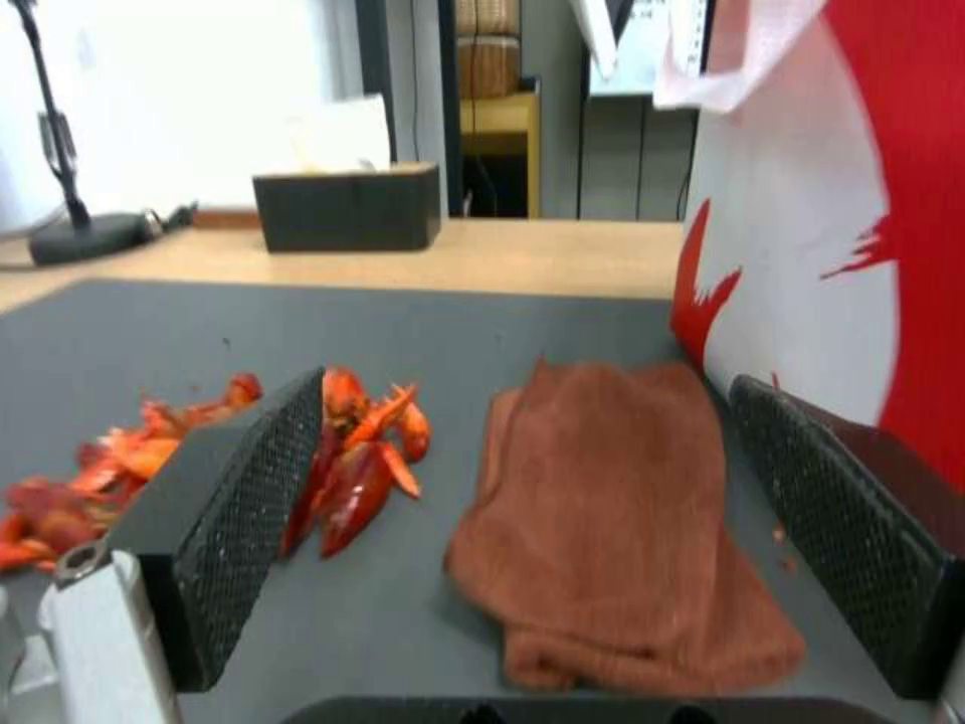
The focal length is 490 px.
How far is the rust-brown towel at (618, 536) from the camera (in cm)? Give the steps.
True size ≈ 12.8 cm
Edge pixels: (465, 595), (724, 496)
Size in pixels = √((724 - 465)² + (595 - 496)²) = 277 px
Distance = focal length · true size / size in pixels = 490 · 12.8 / 277 = 22.6 cm
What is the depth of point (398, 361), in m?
0.407
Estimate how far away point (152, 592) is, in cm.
6.8
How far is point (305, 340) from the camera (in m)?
0.446
